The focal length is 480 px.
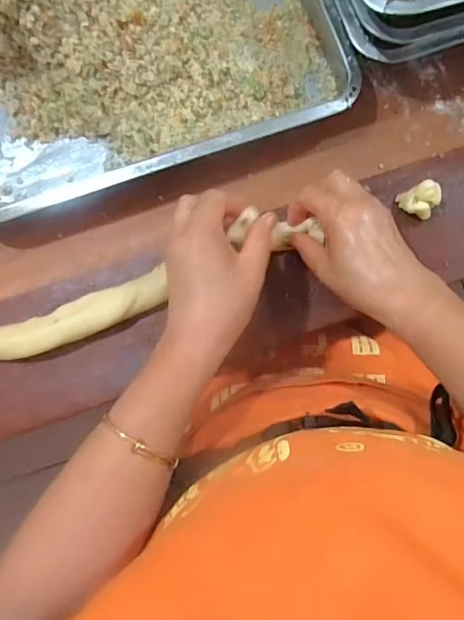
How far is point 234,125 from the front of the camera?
427 millimetres

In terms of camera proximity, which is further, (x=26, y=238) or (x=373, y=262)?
(x=26, y=238)

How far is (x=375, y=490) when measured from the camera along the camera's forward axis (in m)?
0.217

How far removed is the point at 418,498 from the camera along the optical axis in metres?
0.212

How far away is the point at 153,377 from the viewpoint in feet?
1.158

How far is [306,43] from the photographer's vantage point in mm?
436

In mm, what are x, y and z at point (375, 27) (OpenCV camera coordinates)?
(119, -237, 366)

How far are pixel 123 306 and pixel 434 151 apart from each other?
0.326m

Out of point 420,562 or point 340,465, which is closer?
point 420,562

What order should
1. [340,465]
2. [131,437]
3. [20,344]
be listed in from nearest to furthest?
1. [340,465]
2. [131,437]
3. [20,344]

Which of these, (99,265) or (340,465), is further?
(99,265)

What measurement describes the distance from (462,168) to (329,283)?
0.190m

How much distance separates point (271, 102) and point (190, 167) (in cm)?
10.0

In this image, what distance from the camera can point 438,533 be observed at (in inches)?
7.68

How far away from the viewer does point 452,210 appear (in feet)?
1.404

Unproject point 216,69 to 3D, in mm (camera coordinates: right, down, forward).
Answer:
(-15, -232, 439)

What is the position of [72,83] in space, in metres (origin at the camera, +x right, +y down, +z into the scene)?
(-0.152, -0.217, 0.451)

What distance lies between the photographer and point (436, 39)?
37.9 cm

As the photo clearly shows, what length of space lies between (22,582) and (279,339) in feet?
0.816

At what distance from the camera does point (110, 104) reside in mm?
456

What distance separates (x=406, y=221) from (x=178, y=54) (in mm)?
269

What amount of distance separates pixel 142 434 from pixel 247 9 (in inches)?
15.89

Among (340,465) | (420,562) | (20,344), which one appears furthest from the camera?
(20,344)
